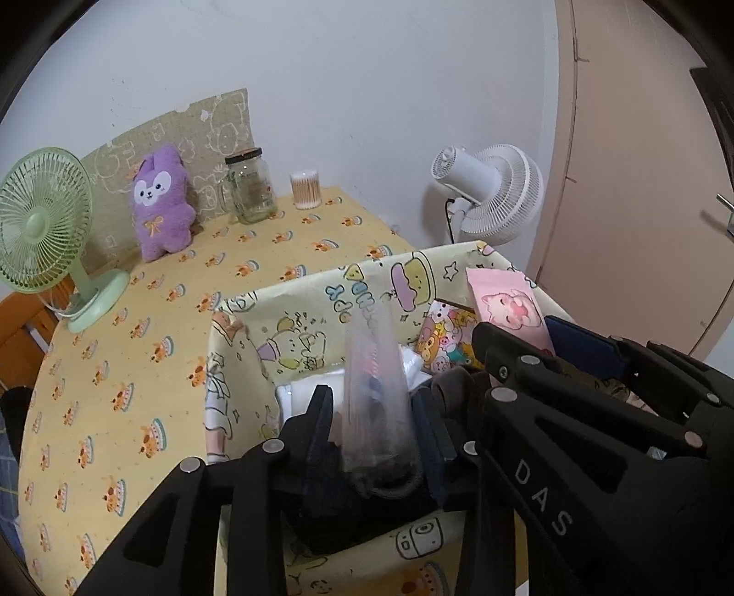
Does pixel (182,121) lie beyond 70 cm of the camera? (yes/no)

No.

Can you tell how far pixel (130,321) is from the camera (cm)? Tell me briefly.

It's about 30.3 cm away.

Tell me which of pixel (152,204) and pixel (251,353) sits nearer to the lens. Tell me briefly.

The nearer one is pixel (251,353).

Farther one, pixel (301,132) or pixel (221,404)? Tell me briefly.

Pixel (301,132) is further away.

How far into the scene is pixel (295,357), counting from the camera (cm)? Tell me briefly.

Roughly 19.4 cm from the viewpoint.

